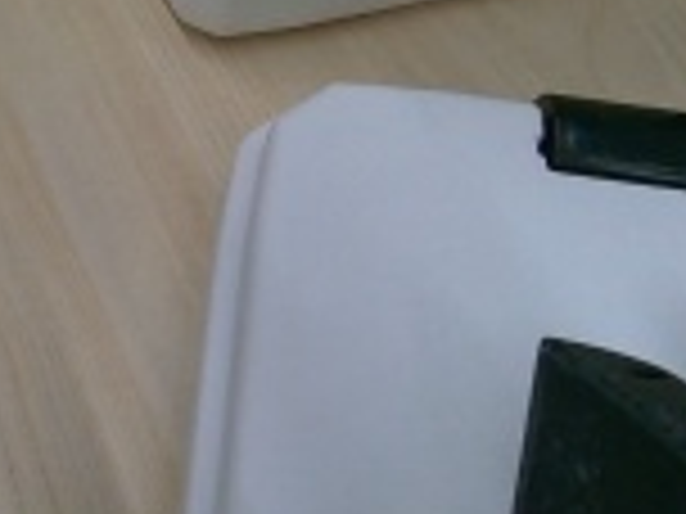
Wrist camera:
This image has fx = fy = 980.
How far is point (340, 245) from where the picture was taken? Give it in cm. Number only. 17.4
So how far away from us is point (300, 426) in this picture? Give it in cm. Number only. 15.4
How far off is point (399, 83) from whoever took this picture? Give it in cm. Number only. 23.6
point (665, 462) or point (295, 290) nearer to camera point (665, 462)
What's the depth to point (354, 466)? Give it in cm. Number only. 15.3
Under 9.9 cm from the camera, point (579, 331)? Write 1 for yes and 0 for no. 0
